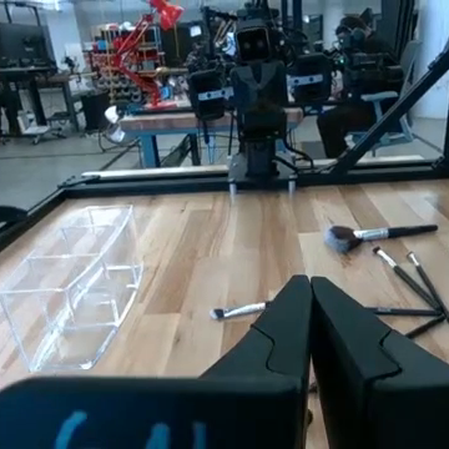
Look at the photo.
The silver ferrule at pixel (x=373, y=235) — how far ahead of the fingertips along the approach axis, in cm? 39.9
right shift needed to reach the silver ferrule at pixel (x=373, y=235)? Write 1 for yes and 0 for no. 1
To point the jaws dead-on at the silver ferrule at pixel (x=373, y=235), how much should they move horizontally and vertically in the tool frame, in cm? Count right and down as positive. 11.3, 13.4
